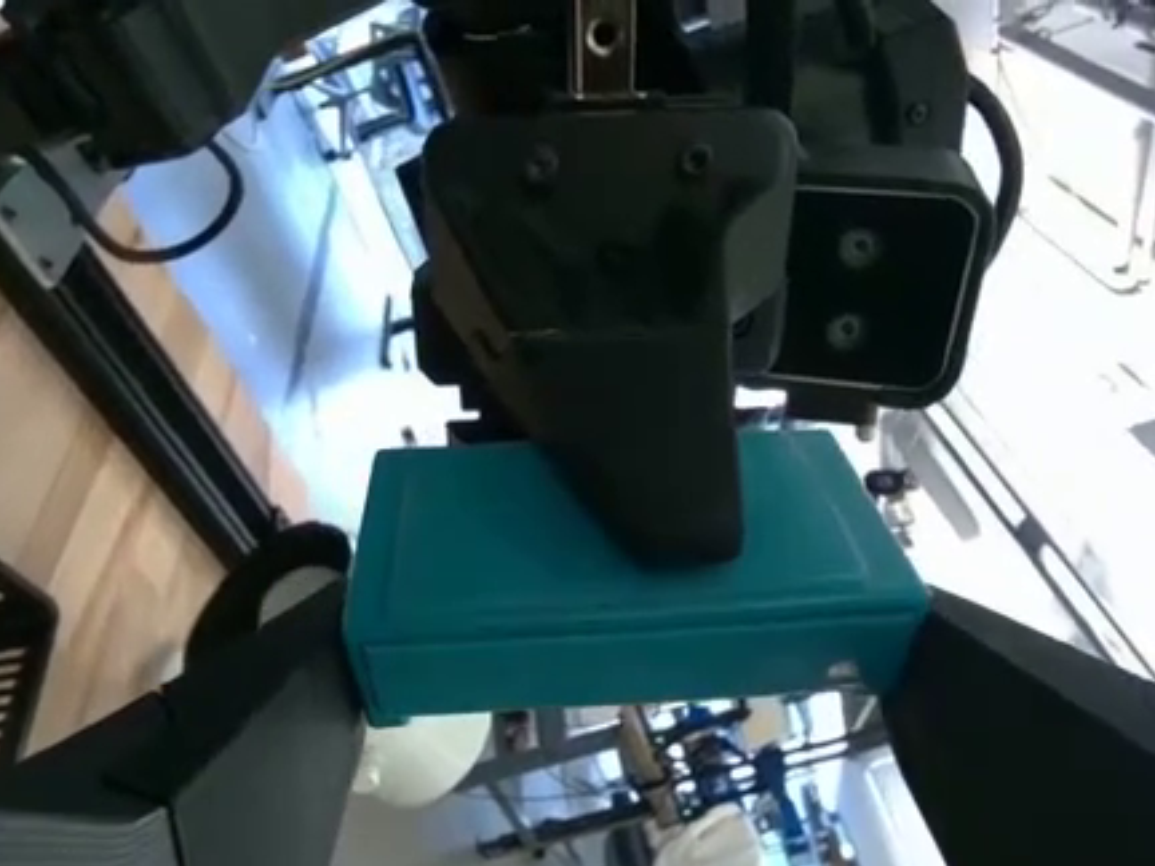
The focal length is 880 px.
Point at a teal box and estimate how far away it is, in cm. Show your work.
Location: (503, 616)
Edges: (348, 590), (900, 550)
Apparent span = √((900 − 348)² + (590 − 550)²) = 553 px
True span ≈ 6.2 cm
Distance from the camera = focal length × true span ÷ apparent span = 880 × 6.2 ÷ 553 = 9.9 cm
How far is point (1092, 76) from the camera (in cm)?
286.6
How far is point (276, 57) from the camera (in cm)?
42.1
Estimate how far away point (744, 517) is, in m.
0.103
